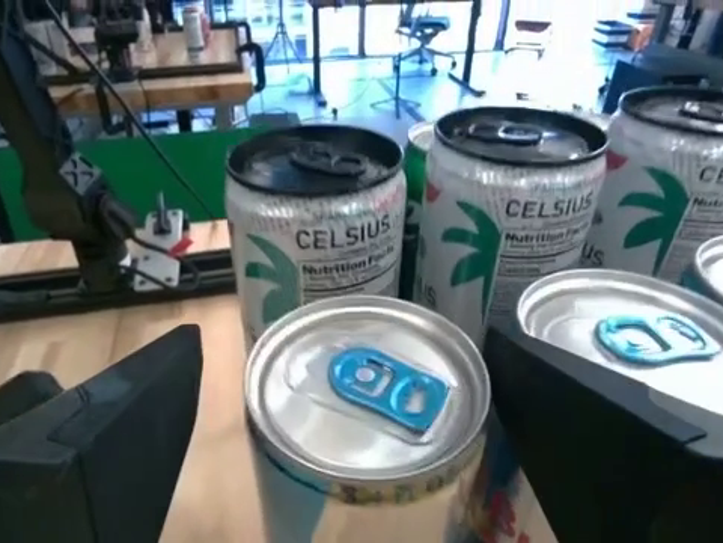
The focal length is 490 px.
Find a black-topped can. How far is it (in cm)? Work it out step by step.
Pixel: (317, 180)
Opposite edges: (232, 243), (404, 221)
Size in the image = sqrt((404 - 232)**2 + (243 - 221)**2) = 173 px
Real size ~ 5.2 cm
Distance from the camera = focal length * real size / size in the image = 490 * 5.2 / 173 = 14.7 cm
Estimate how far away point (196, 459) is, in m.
0.40
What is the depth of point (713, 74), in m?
2.72
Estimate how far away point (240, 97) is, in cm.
151.5
